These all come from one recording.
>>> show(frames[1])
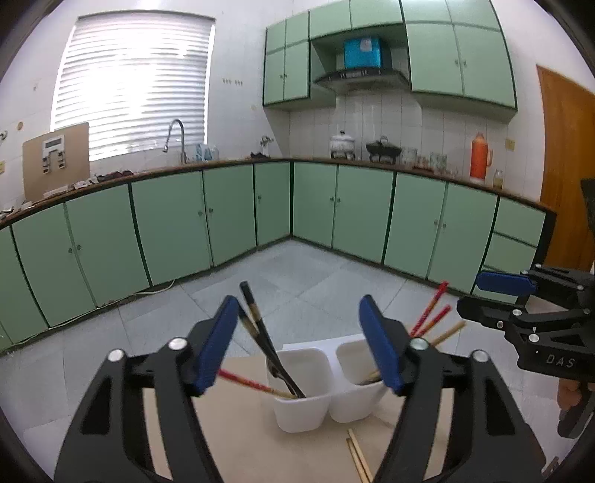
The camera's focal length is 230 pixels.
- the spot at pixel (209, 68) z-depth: 1533 millimetres
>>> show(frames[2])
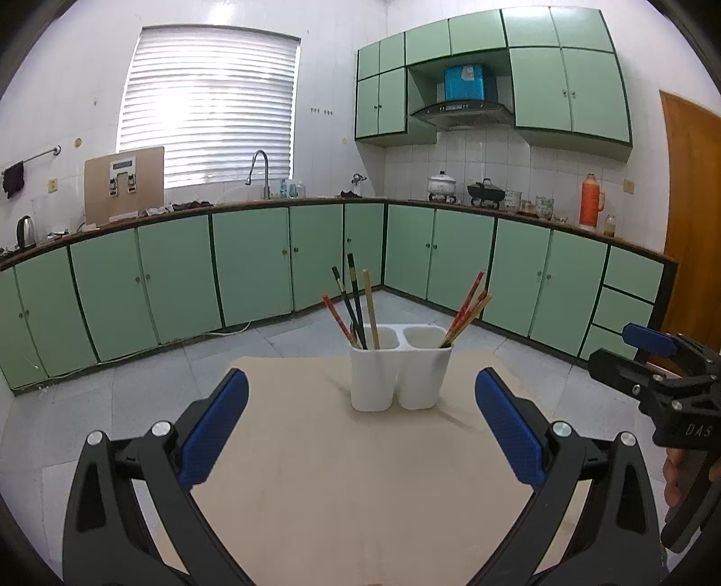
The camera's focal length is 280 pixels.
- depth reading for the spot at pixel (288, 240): 1662 millimetres
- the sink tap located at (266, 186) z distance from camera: 1864 millimetres
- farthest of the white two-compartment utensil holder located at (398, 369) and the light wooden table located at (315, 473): the white two-compartment utensil holder
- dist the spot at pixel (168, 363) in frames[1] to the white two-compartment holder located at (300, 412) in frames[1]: 206 millimetres
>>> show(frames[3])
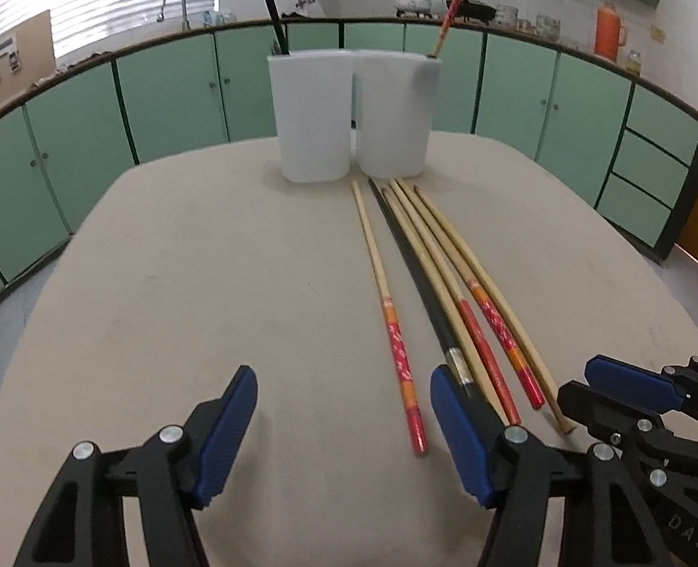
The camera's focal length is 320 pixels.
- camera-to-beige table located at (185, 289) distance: 192 millimetres
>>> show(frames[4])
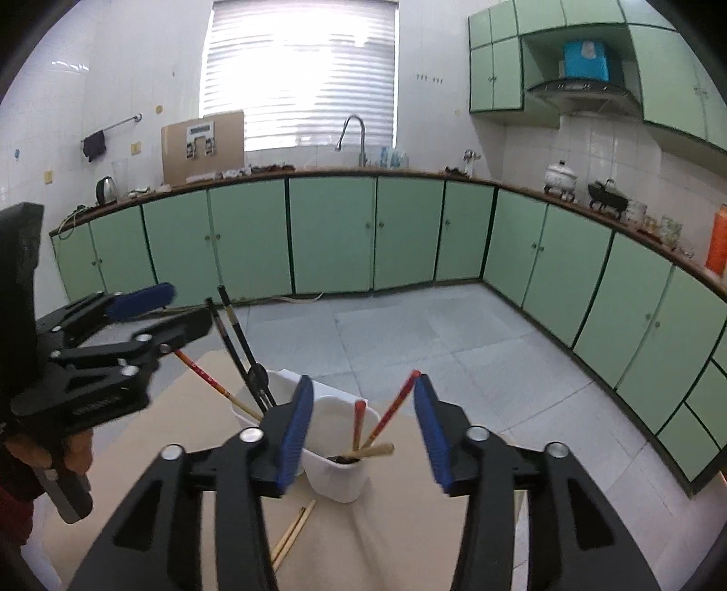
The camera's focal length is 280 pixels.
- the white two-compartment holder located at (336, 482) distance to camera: 235 millimetres
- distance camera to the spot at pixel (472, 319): 1585 millimetres
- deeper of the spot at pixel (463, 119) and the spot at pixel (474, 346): the spot at pixel (463, 119)
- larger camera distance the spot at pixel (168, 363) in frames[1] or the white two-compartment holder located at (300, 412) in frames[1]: the white two-compartment holder located at (300, 412) in frames[1]
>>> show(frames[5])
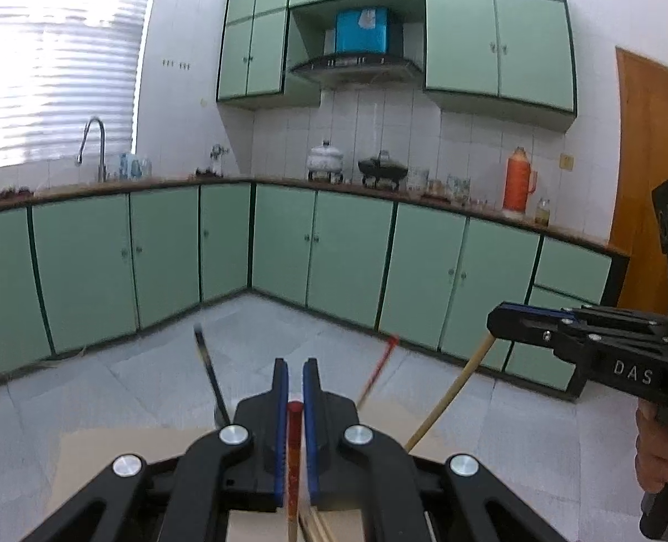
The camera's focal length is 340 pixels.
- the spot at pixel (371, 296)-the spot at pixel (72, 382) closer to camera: the spot at pixel (72, 382)
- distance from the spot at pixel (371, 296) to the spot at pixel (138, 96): 1900 millimetres
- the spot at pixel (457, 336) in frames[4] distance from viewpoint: 1441 millimetres
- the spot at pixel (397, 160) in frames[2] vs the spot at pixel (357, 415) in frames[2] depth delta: 2229 millimetres
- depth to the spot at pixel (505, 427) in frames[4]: 912 millimetres
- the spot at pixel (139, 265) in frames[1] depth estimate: 1180 millimetres
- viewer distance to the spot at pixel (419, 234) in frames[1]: 1407 millimetres
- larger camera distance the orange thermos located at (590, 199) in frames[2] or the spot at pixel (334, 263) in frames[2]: the spot at pixel (334, 263) in frames[2]
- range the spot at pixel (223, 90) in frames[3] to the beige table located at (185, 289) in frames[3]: 1551 millimetres
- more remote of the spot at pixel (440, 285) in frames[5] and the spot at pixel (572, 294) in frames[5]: the spot at pixel (440, 285) in frames[5]
